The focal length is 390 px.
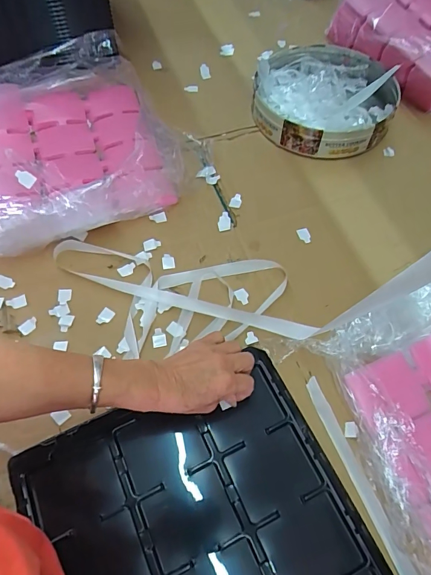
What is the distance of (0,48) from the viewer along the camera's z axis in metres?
0.840

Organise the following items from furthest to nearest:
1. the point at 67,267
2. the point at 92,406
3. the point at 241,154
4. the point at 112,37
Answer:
the point at 112,37 > the point at 241,154 > the point at 67,267 > the point at 92,406

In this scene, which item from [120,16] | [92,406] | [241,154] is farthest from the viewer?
[120,16]

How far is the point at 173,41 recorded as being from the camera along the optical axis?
3.478 ft

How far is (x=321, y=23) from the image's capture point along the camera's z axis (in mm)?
1027

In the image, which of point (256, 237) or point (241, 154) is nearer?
point (256, 237)

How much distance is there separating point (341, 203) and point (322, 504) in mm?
466

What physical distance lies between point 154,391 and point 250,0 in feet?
3.548

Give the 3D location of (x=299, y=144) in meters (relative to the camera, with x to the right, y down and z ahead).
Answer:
(0.152, -0.260, 0.712)

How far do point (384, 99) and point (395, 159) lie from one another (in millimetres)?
143

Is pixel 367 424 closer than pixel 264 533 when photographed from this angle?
No

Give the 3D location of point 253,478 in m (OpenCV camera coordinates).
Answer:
(0.044, 0.223, 0.459)

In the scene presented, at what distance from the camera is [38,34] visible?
849mm

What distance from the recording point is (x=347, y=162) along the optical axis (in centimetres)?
72.9

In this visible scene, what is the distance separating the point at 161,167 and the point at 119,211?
0.366 feet

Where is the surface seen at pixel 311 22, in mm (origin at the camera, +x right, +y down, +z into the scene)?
(252, -695, 1029)

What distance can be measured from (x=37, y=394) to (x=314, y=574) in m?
0.340

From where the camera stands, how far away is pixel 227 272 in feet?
1.963

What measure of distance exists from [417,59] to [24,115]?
0.753 metres

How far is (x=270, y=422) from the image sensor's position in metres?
0.489

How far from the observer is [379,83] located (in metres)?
0.773

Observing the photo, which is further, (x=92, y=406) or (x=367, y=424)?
(x=367, y=424)

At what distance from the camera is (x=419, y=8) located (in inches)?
33.82
